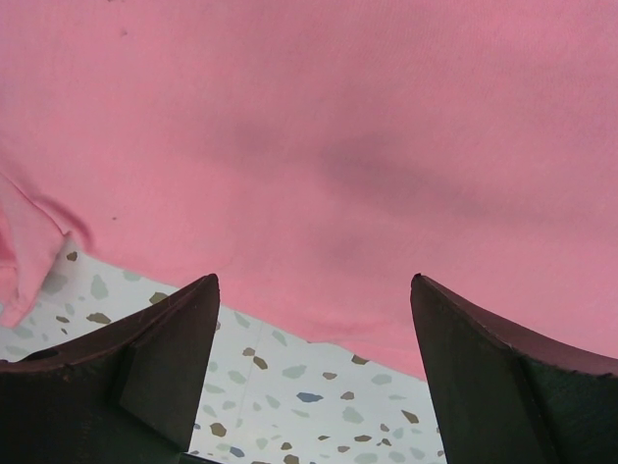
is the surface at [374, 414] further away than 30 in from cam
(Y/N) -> N
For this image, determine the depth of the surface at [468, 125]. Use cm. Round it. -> 18 cm
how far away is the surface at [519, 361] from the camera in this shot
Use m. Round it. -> 0.07 m
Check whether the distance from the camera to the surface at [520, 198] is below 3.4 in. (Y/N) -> N
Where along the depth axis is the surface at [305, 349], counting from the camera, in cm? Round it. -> 27 cm
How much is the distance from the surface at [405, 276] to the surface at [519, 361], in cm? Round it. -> 16 cm
